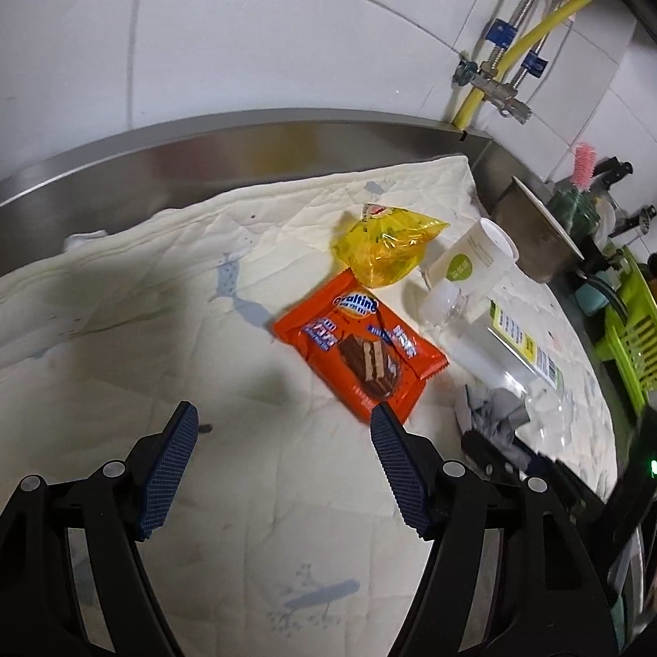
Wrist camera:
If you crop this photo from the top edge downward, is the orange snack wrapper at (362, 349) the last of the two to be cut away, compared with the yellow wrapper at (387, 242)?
yes
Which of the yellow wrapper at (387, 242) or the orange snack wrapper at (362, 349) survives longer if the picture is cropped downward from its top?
the orange snack wrapper
